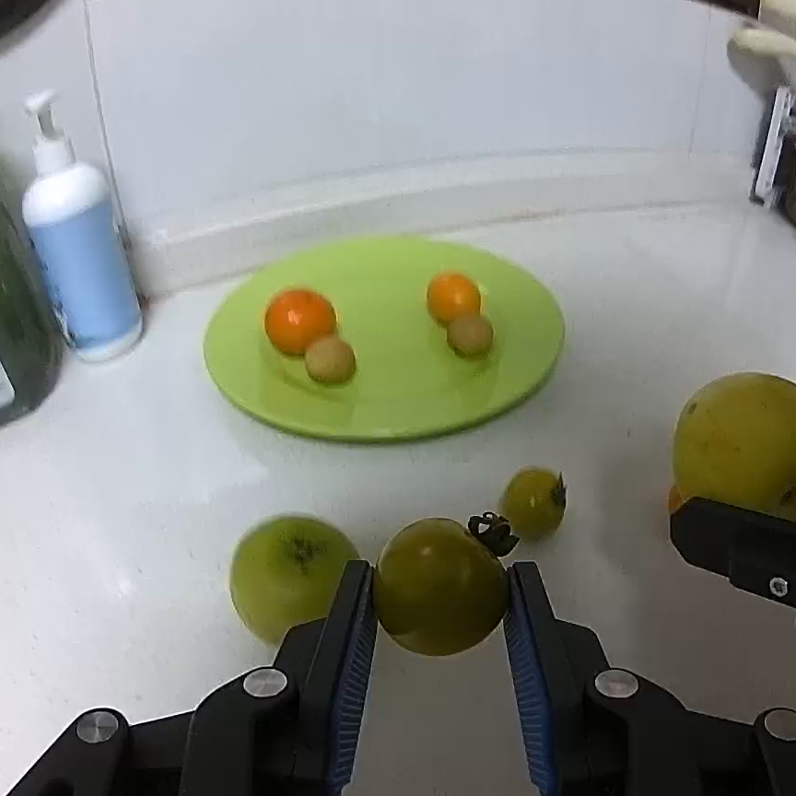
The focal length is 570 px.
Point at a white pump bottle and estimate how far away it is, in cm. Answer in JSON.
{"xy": [77, 251], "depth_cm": 28.1}
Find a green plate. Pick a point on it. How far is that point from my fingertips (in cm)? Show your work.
Where the fingertips would meet: pixel (437, 581), depth ≈ 13.1 cm
Green plate: pixel (501, 380), depth ≈ 30.4 cm
Forward = object depth - fingertip depth = 30.4 - 13.1 = 17.3 cm
Right of the fingertips ≈ 3.4 cm
Down from the fingertips ≈ -6.4 cm
Distance = √(forward² + right² + down²) = √(17.3² + 3.4² + (-6.4)²) = 18.8 cm
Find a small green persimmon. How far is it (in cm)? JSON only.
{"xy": [440, 586], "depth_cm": 10.6}
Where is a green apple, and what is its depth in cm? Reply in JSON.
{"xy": [280, 573], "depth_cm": 17.9}
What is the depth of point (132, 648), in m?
0.197
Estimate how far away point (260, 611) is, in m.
0.176
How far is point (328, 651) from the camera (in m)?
0.085
